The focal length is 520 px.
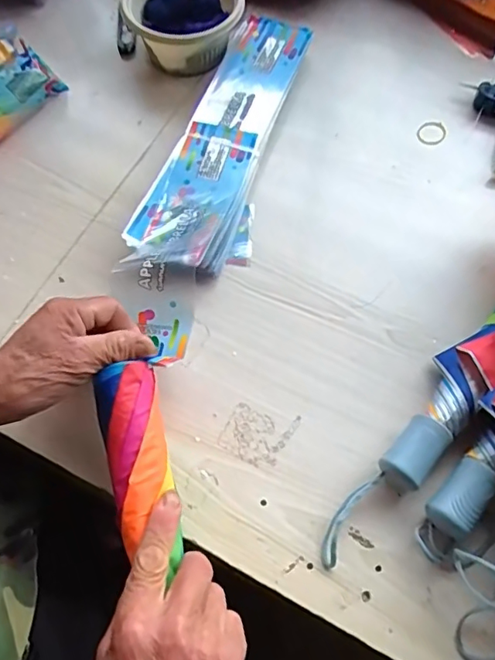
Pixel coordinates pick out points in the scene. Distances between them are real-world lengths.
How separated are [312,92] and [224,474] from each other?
17.57 inches

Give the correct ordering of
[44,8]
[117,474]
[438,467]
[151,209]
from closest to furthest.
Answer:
[117,474]
[438,467]
[151,209]
[44,8]

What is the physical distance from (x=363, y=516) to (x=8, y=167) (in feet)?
1.698

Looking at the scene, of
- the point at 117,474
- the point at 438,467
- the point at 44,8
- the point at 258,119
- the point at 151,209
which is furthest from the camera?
the point at 44,8

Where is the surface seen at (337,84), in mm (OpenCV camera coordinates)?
(110, -300, 639)

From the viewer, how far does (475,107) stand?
60.6 cm

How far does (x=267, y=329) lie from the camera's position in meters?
0.513

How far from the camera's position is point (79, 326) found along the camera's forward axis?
410 mm

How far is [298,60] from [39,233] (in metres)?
0.361

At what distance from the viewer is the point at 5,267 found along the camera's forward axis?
0.537m

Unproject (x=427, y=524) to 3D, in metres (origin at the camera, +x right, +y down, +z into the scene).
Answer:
(0.147, 0.159, 0.426)

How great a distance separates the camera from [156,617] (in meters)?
0.339

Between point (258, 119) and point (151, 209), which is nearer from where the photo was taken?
point (151, 209)

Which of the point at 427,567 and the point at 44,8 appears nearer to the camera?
the point at 427,567

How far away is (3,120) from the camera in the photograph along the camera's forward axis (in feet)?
1.848

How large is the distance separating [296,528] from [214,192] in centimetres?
33.0

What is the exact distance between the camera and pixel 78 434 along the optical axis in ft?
1.614

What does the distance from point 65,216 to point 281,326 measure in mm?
264

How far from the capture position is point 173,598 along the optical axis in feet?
1.147

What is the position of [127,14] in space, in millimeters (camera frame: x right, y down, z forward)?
(-146, -384, 634)

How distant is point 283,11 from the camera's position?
683 mm

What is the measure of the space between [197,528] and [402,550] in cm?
16.9

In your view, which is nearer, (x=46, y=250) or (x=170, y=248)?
(x=170, y=248)
